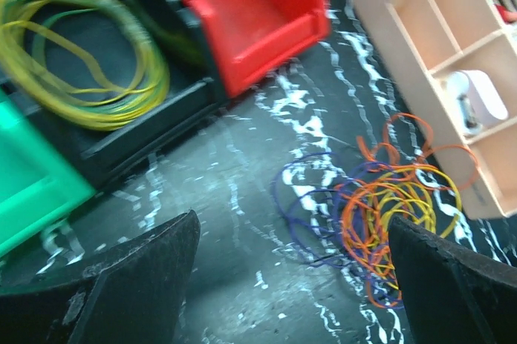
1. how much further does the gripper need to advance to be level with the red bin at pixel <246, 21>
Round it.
24cm
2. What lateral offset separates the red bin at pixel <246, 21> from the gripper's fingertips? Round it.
left by 5cm
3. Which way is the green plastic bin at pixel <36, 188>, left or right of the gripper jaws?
left
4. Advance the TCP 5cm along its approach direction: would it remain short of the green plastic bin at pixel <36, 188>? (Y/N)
N
